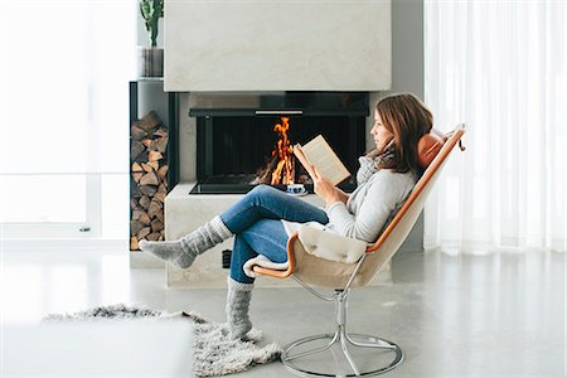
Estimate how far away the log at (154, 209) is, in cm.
539.1
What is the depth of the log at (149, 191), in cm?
538.7
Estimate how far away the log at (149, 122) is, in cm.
541.8
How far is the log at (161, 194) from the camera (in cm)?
539.5
